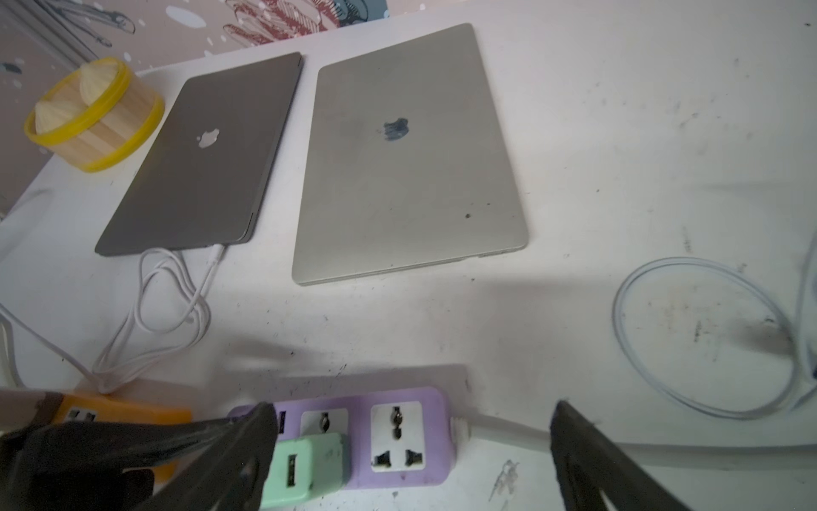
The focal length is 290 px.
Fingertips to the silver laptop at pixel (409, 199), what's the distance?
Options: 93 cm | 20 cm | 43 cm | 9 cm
20 cm
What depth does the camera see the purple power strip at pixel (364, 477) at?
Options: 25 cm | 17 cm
17 cm
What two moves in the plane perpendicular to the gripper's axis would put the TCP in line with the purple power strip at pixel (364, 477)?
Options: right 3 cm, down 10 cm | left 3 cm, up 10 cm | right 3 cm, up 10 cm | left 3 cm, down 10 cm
left 3 cm, down 10 cm
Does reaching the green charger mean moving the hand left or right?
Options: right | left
left
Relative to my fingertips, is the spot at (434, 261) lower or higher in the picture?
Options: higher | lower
higher
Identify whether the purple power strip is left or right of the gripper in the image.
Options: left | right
left
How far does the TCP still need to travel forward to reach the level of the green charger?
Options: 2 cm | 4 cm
2 cm
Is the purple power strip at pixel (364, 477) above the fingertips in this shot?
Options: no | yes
no
